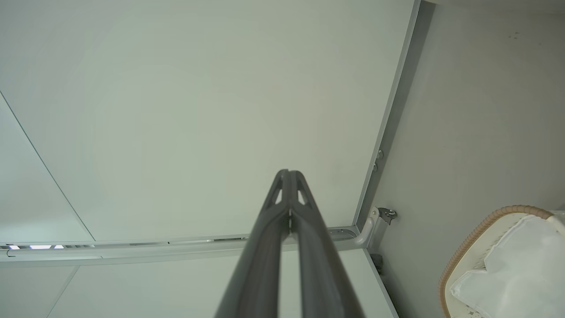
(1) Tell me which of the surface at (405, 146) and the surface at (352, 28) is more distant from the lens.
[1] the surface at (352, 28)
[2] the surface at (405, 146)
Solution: [2] the surface at (405, 146)
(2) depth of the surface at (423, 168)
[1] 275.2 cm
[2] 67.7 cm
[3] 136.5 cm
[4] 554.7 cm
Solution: [2] 67.7 cm
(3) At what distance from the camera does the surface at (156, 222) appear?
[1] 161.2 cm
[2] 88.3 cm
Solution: [2] 88.3 cm
